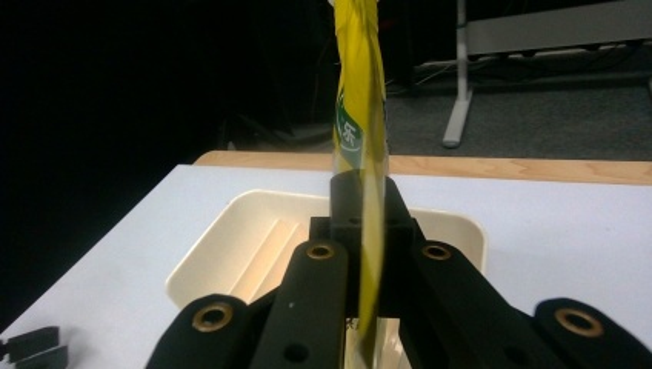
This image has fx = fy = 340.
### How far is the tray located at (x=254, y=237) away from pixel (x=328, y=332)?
Approximately 30.4 cm

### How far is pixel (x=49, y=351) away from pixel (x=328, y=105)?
Approximately 146.5 cm

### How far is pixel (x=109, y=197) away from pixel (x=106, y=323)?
Approximately 71.1 cm

